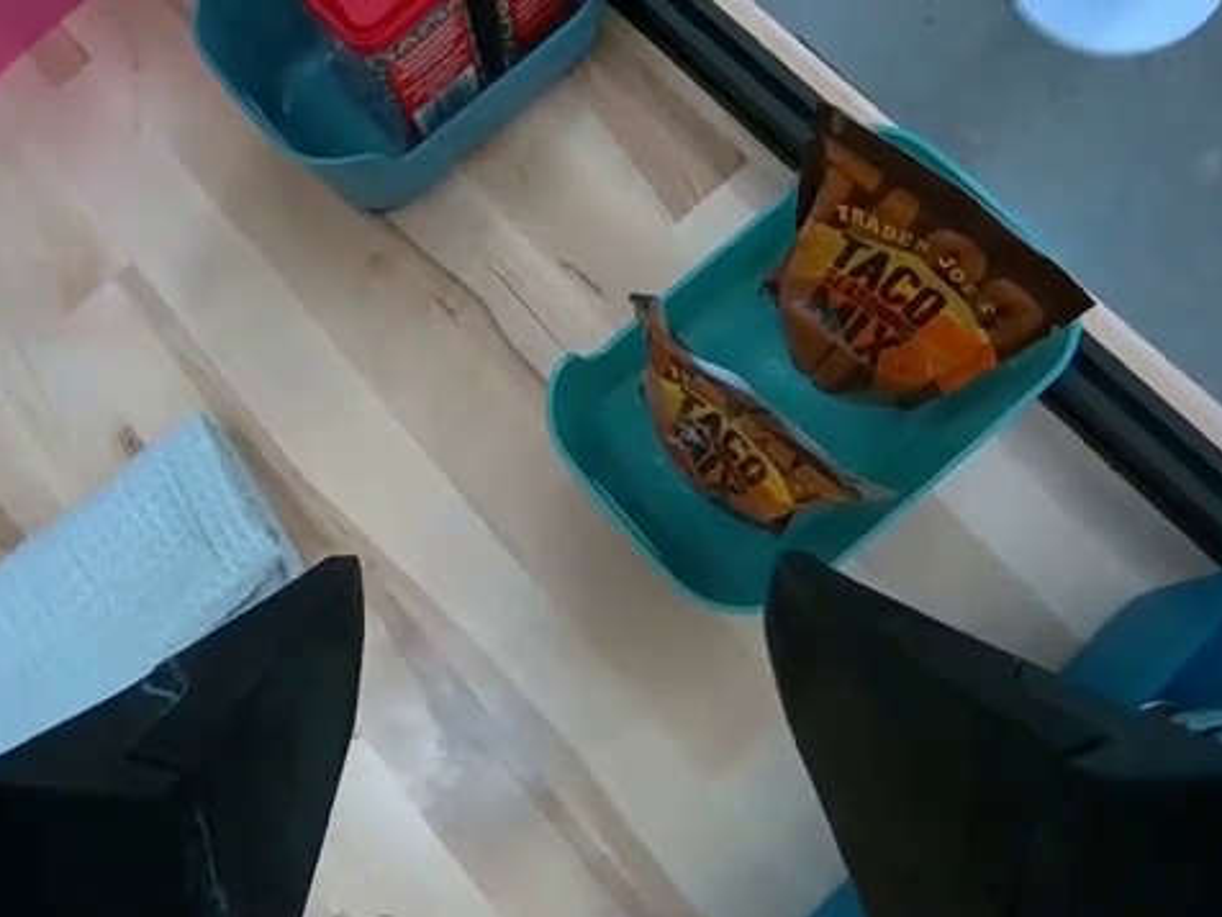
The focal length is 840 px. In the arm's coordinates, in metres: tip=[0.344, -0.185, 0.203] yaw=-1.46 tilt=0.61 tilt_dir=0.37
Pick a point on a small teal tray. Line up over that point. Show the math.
Small teal tray: at (265, 50)
Where the gripper would land: (632, 632)
Gap right in the picture: about -0.140 m
Gap up in the picture: about 0.235 m
Picture right, in the arm's axes = (cos(yaw), sin(yaw)) = (cos(-1.46), sin(-1.46)) = (0.111, -0.994)
Picture up, in the arm's axes = (-sin(yaw), cos(yaw)) = (0.994, 0.111)
Move = gap right * picture right + gap up * picture up = -0.140 * (0.111, -0.994) + 0.235 * (0.994, 0.111) = (0.218, 0.165) m
New position = tip + move = (0.344, -0.185) + (0.218, 0.165) = (0.562, -0.020) m
Distance to move = sqrt(0.218^2 + 0.165^2) = 0.273 m
Lined up before moving (within 0.02 m)? 0.273 >= 0.02, so no
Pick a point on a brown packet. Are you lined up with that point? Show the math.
Brown packet: at (779, 479)
Where the gripper would land: (632, 632)
Gap right in the picture: about 0.042 m
Gap up in the picture: about 0.038 m
Picture right, in the arm's axes = (cos(yaw), sin(yaw)) = (cos(-1.46), sin(-1.46)) = (0.111, -0.994)
Picture up, in the arm's axes = (-sin(yaw), cos(yaw)) = (0.994, 0.111)
Move = gap right * picture right + gap up * picture up = 0.042 * (0.111, -0.994) + 0.038 * (0.994, 0.111) = (0.042, -0.038) m
New position = tip + move = (0.344, -0.185) + (0.042, -0.038) = (0.386, -0.223) m
Distance to move = sqrt(0.042^2 + (-0.038)^2) = 0.057 m
Lined up (within 0.02 m)? 0.057 >= 0.02, so no
